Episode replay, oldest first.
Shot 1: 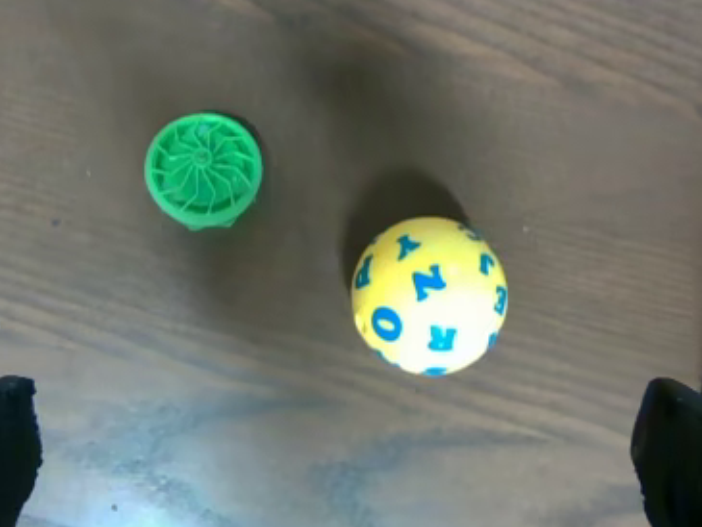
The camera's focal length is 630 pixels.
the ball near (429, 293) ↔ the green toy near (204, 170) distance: 11.2 cm
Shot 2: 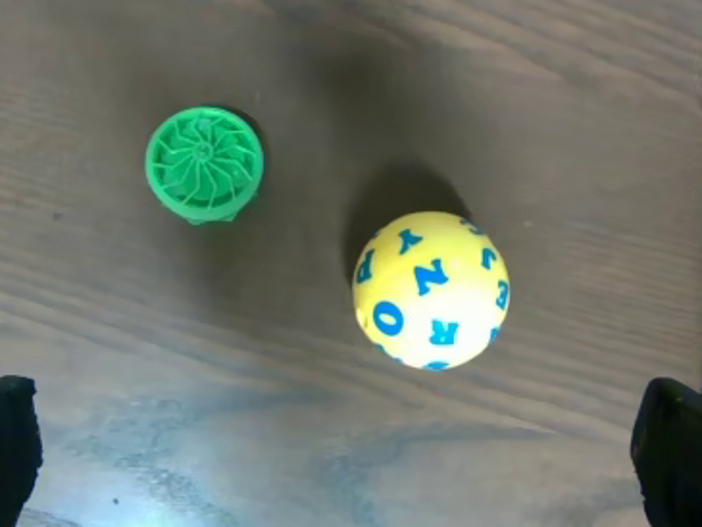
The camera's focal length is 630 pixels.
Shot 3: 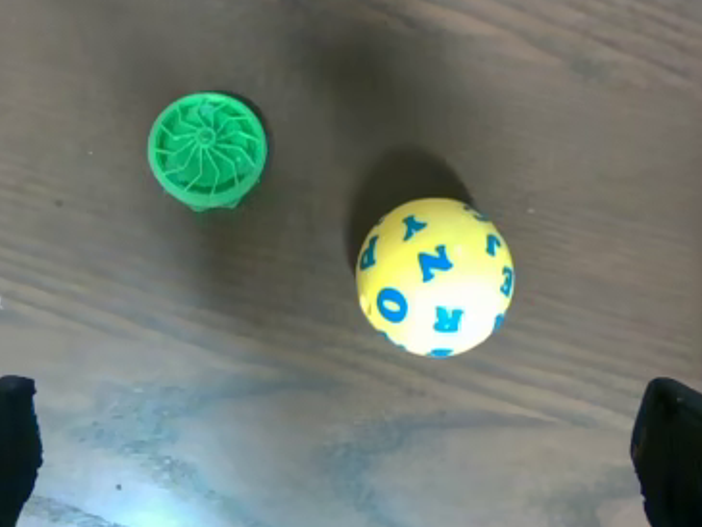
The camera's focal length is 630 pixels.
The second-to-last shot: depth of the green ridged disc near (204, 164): 27.6 cm
